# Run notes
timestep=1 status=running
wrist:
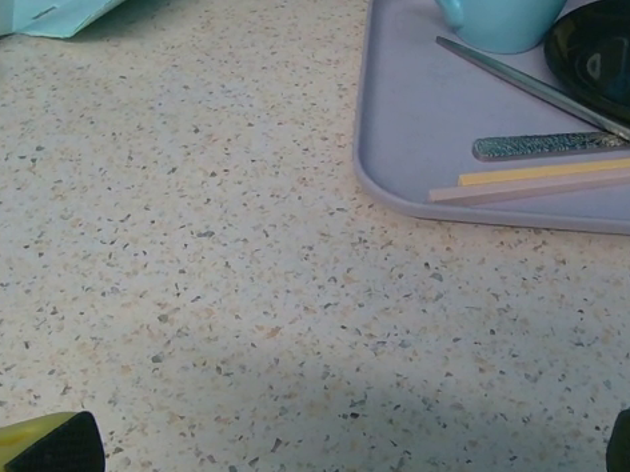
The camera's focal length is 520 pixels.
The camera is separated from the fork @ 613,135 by ten inches.
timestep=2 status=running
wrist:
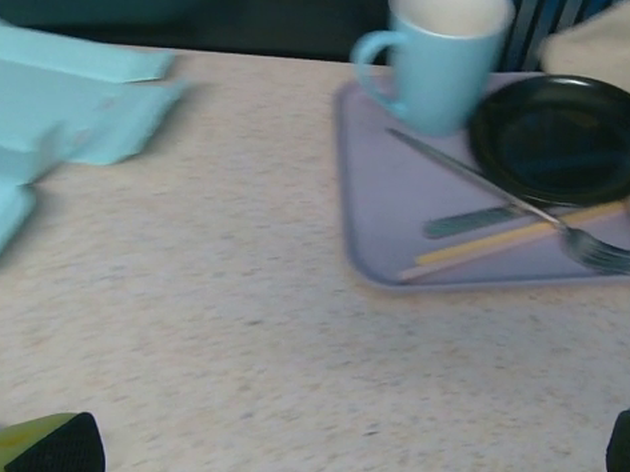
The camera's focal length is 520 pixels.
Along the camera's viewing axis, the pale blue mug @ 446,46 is fourteen inches out.
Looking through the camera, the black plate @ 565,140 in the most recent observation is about sixteen inches away.
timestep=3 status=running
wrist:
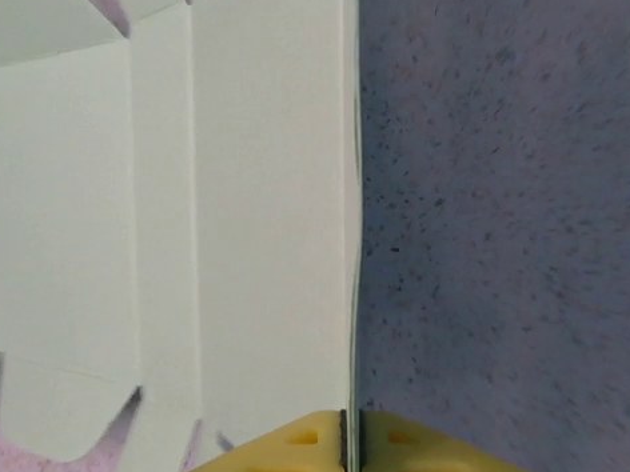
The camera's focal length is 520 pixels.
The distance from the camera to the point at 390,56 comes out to ten inches.
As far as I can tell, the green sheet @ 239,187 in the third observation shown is six inches from the camera.
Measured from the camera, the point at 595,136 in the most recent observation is nine inches away.
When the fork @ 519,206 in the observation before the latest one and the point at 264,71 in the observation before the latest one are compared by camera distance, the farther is the point at 264,71 in the observation before the latest one.
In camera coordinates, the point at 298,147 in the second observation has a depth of seventeen inches.
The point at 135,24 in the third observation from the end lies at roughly fourteen inches from the camera.
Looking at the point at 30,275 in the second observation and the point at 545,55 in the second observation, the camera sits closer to the point at 30,275 in the second observation.
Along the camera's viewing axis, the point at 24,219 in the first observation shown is nine inches out.
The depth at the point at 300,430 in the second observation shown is twelve inches.
